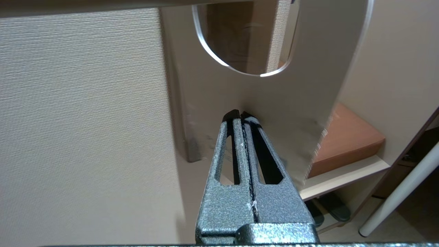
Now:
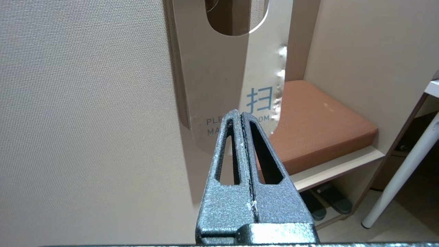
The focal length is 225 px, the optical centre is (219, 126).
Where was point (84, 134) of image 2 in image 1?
[55, 166]
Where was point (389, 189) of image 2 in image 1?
[391, 201]
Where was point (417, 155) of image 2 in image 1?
[425, 170]
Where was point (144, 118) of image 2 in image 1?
[131, 146]
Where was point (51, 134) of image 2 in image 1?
[9, 168]
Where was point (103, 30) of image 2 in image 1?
[75, 42]
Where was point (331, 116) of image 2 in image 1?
[336, 122]
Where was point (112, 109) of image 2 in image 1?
[90, 138]
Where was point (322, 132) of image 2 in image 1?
[327, 141]
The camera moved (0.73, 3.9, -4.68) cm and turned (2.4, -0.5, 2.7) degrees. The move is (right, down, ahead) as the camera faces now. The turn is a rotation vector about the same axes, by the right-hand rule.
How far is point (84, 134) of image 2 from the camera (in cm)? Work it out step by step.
Same point in image 1: (55, 166)
Lens distortion: small
Without the rotation = (55, 166) rotated by (-2.4, 0.5, -2.7) degrees = (59, 183)
Disparity in y = 183 - 134 = 49 px
Pixels from centre = 183 - 126 = 57 px
Depth = (focal length · move down - pixels from centre · move ahead) / disparity = (225 · 3.9 - 57 · (-4.68)) / 49 = (877.5 - (-266.76)) / 49 = 1144.26 / 49 = 23.4 cm
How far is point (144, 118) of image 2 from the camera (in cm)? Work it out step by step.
Same point in image 1: (131, 146)
Lens distortion: small
Without the rotation = (131, 146) rotated by (-2.4, 0.5, -2.7) degrees = (134, 160)
Disparity in y = 160 - 118 = 42 px
Pixels from centre = 160 - 126 = 34 px
Depth = (focal length · move down - pixels from centre · move ahead) / disparity = (225 · 3.9 - 34 · (-4.68)) / 42 = (877.5 - (-159.12)) / 42 = 1036.62 / 42 = 24.7 cm
